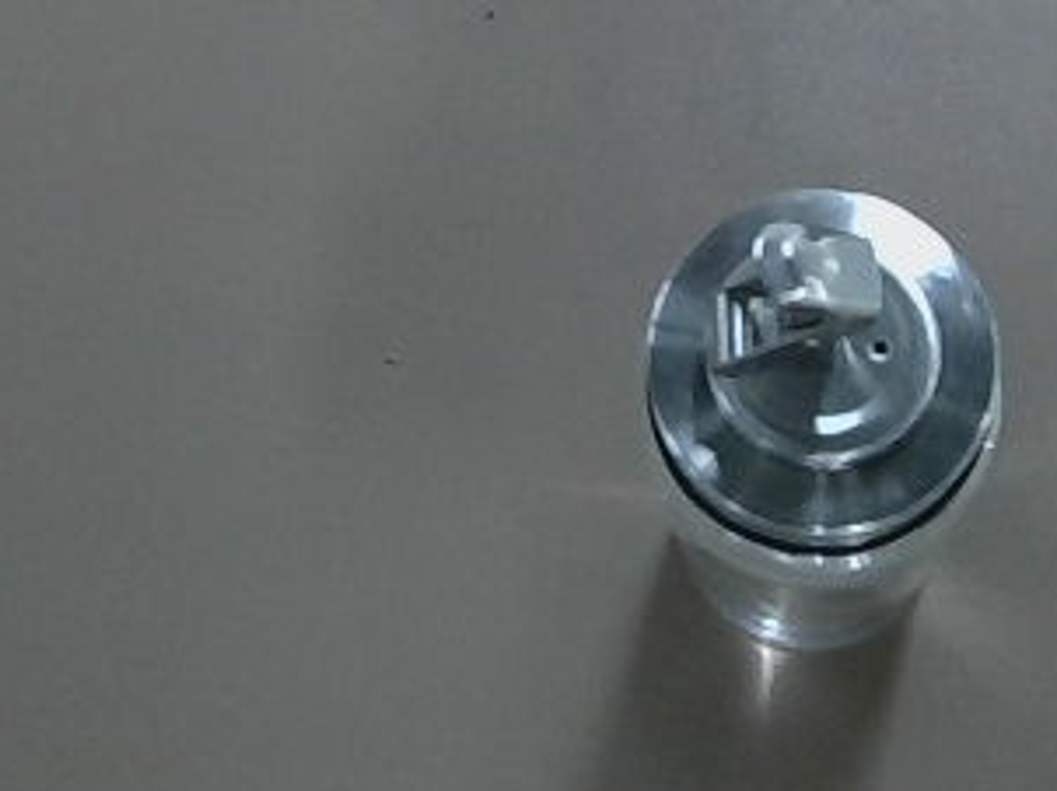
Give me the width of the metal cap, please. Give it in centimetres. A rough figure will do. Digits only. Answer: 5
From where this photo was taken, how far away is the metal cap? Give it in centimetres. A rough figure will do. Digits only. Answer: 19
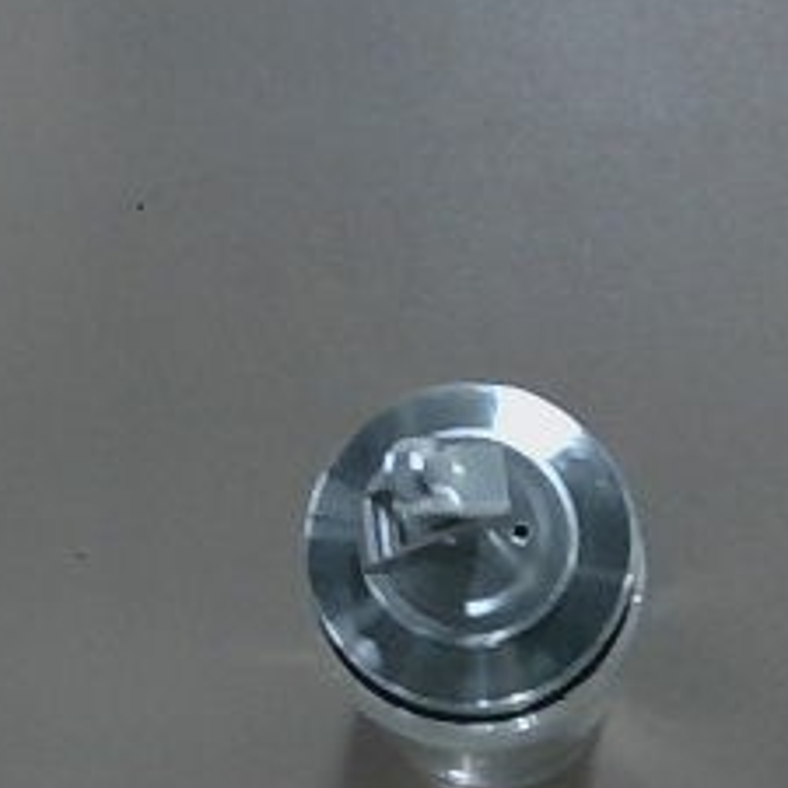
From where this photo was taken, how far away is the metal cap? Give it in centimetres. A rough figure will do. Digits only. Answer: 24
